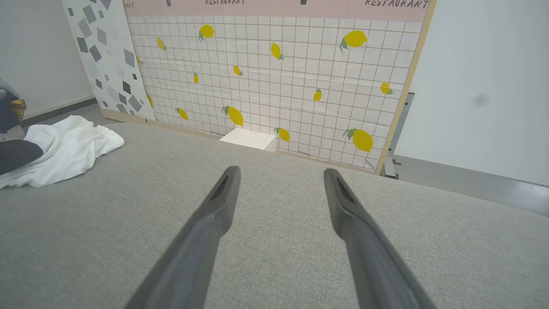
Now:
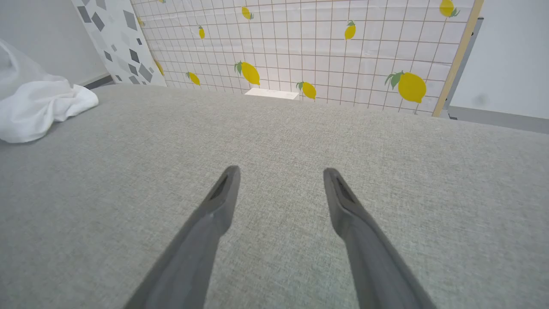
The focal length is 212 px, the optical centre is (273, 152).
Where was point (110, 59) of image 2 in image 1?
[100, 86]
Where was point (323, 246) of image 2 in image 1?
[290, 244]
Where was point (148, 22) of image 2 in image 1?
[147, 62]
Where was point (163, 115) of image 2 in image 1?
[182, 160]
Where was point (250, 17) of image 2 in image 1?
[240, 74]
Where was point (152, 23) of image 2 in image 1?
[151, 64]
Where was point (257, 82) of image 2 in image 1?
[241, 124]
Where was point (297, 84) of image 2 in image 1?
[275, 129]
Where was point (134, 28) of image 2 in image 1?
[132, 65]
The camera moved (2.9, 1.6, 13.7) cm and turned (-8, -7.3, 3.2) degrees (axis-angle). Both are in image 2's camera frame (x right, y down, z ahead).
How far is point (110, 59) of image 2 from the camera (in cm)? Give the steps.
Match in image 1: (100, 86)
Lens distortion: small
With the camera's turn undone = (100, 86) rotated by (8, 7.3, -3.2) degrees = (130, 69)
Shift in x = 130 - 110 = 20 px
Pixels from centre = 130 - 273 = -143 px
Depth = (focal length × move right - pixels from centre × move ahead) / shift = (212 × 2.9 - (-143) × 13.7) / 20 = (614.8 - (-1959.1)) / 20 = 2573.9 / 20 = 128.7 cm
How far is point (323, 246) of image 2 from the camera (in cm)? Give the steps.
Match in image 1: (290, 244)
Lens distortion: small
With the camera's turn undone = (290, 244) rotated by (8, 7.3, -3.2) degrees = (320, 210)
Shift in y = 210 - 246 = -36 px
Pixels from centre = 210 - 152 = 58 px
Depth = (focal length × move down - pixels from centre × move ahead) / shift = (212 × 1.6 - 58 × 13.7) / (-36) = (339.2 - 794.6) / (-36) = -455.4 / (-36) = 12.6 cm
